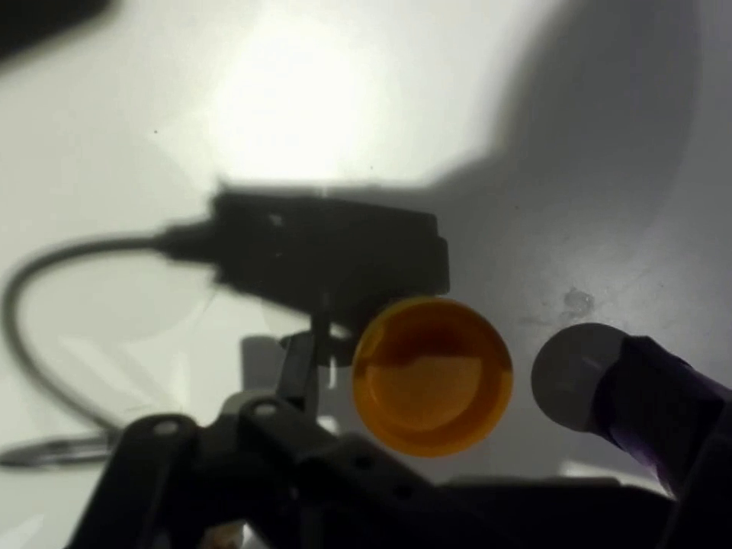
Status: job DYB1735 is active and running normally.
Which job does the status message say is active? The active job is DYB1735.
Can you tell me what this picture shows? A round orange container and a dark purple object with a grey round end are on a pale surface, with dark gripper parts along the bottom and shadows across the scene.
closest to cam between the orange tub at (432,380) and the spot at pixel (404,158)? Tell me briefly. The orange tub at (432,380) sits closer.
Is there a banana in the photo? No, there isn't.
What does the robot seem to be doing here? Possibly handling or sorting containers.
